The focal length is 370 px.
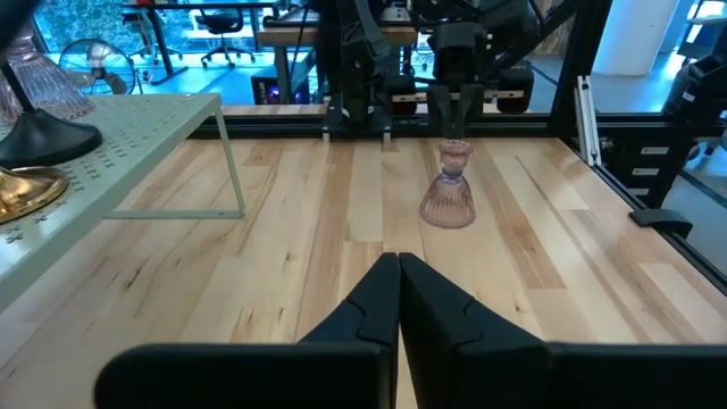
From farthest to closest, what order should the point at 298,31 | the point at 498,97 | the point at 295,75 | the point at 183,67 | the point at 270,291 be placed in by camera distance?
1. the point at 183,67
2. the point at 295,75
3. the point at 298,31
4. the point at 498,97
5. the point at 270,291

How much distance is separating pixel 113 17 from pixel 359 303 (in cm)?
481.4

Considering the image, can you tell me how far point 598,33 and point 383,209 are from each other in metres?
0.456

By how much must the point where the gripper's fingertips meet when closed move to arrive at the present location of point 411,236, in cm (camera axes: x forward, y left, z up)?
(32.7, -4.4, -1.5)

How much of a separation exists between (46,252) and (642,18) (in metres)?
4.625

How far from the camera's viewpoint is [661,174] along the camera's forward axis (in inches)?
27.41

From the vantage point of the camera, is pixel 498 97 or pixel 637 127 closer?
pixel 498 97

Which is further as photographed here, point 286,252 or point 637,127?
point 637,127

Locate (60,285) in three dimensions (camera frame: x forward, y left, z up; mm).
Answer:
(376, 315, -80)

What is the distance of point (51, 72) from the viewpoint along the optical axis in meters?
0.328

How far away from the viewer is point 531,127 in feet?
2.211

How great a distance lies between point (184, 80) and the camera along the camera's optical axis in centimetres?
389.0

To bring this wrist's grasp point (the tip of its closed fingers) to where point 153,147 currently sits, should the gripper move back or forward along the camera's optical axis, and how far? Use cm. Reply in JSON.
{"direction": "forward", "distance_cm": 17.3}

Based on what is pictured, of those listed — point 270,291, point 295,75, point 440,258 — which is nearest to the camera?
point 270,291

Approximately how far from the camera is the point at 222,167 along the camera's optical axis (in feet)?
1.944

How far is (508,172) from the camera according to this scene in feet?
1.858

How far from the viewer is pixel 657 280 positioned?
37.0 cm

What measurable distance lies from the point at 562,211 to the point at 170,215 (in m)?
0.512

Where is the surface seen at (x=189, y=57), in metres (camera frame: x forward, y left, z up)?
(4.095, 1.984, 1.693)

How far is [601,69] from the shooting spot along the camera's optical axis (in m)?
3.676

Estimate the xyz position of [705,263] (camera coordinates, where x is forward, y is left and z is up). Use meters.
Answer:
(0.387, -0.362, -0.058)

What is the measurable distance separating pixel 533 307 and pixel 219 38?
4572 millimetres

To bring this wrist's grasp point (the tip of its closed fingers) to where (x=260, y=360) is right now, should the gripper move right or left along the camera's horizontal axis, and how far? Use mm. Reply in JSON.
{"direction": "left", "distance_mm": 20}

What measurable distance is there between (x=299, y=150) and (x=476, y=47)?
0.332 meters

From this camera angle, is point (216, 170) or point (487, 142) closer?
point (216, 170)

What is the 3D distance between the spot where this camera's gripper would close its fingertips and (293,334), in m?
0.245

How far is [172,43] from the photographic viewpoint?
13.099ft
